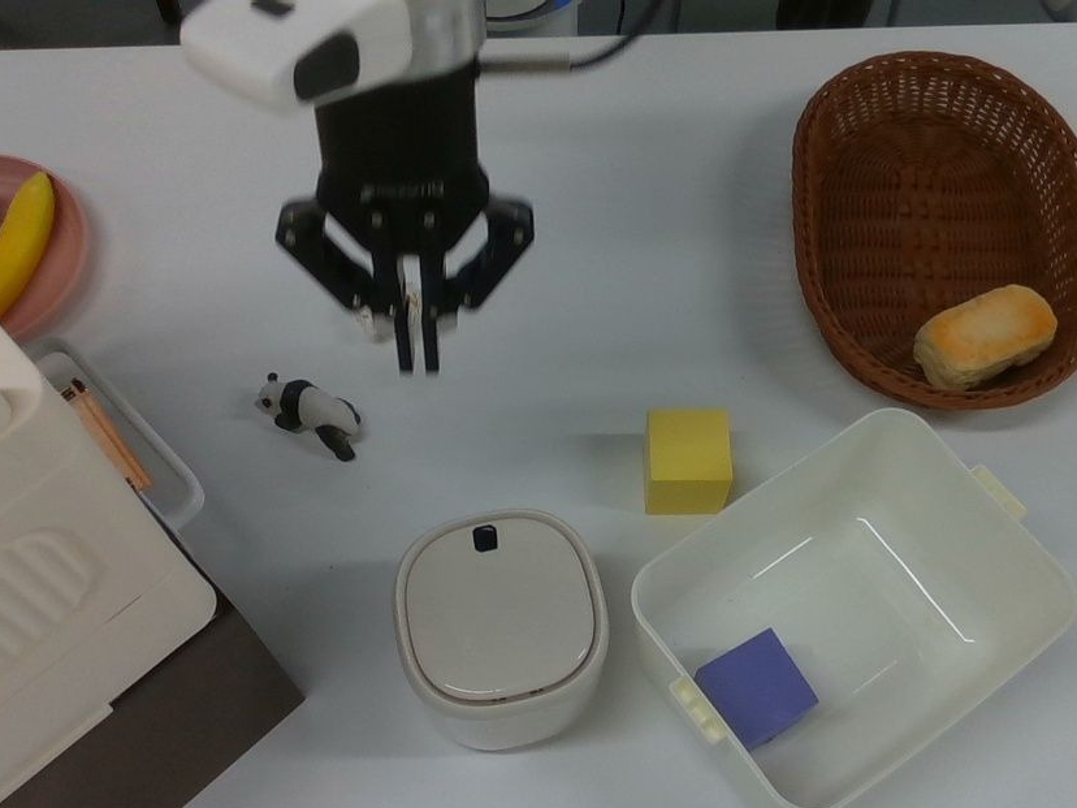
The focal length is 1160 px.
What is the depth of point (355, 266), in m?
0.612
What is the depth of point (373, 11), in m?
0.464
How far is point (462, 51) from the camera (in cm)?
50.0
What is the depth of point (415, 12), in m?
0.474
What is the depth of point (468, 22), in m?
0.496
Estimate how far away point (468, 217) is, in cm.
57.5
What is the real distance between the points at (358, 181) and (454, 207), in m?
0.055
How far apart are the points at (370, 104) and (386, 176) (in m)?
0.035
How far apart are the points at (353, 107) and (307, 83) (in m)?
0.048
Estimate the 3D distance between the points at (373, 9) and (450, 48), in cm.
4.1
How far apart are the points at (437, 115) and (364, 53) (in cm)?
5.2
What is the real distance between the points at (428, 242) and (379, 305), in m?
0.050
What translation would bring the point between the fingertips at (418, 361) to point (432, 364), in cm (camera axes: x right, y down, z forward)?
1.0, 0.3, -1.1
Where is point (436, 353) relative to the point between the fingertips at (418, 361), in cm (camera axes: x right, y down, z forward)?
1.2, -0.3, -1.1
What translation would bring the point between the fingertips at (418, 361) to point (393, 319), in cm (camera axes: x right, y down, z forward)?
-0.8, -1.9, -3.2
